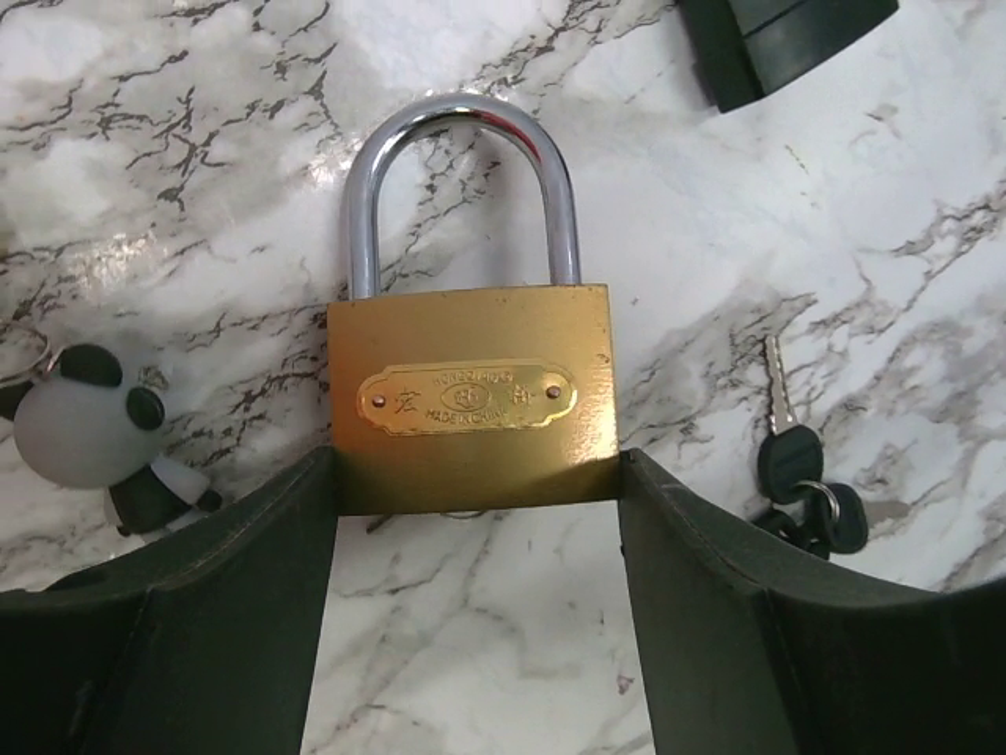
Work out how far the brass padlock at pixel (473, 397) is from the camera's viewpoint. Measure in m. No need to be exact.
0.14
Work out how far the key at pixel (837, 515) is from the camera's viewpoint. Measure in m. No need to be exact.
0.23
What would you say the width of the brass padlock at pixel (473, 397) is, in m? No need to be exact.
0.06
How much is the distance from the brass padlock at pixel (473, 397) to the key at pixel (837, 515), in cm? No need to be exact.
16
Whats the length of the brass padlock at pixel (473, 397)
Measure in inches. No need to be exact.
4
